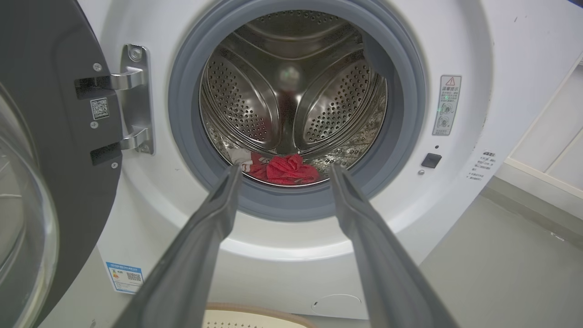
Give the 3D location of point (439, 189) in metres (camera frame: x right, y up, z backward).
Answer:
(0.236, -0.050, -0.350)

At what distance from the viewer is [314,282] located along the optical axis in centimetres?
46.5

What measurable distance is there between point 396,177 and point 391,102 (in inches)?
4.66

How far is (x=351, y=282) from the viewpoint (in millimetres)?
465

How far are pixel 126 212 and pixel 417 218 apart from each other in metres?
0.477

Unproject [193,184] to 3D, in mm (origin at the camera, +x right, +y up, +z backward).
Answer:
(-153, -42, -357)

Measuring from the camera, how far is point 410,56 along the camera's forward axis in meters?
0.261

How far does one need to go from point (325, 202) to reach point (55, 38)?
377mm

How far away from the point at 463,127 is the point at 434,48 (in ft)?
0.402

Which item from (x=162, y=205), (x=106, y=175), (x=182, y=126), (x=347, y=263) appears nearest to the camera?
(x=106, y=175)

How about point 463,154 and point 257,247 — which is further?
point 257,247

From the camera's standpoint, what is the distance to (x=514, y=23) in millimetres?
227

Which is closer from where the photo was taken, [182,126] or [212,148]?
[182,126]

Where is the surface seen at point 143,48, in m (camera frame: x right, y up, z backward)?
(-0.168, 0.127, -0.253)

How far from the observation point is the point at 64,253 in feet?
0.788

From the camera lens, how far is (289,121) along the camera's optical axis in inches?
28.06

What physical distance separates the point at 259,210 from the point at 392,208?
0.751ft

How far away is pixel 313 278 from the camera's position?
1.494ft

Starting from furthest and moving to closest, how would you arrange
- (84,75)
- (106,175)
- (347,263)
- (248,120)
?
(248,120) → (347,263) → (106,175) → (84,75)

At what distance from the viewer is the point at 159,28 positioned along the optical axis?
0.809ft

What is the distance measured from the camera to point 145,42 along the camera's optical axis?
25.3 cm

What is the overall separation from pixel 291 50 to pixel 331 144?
1.019 feet

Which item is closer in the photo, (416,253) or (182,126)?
(182,126)
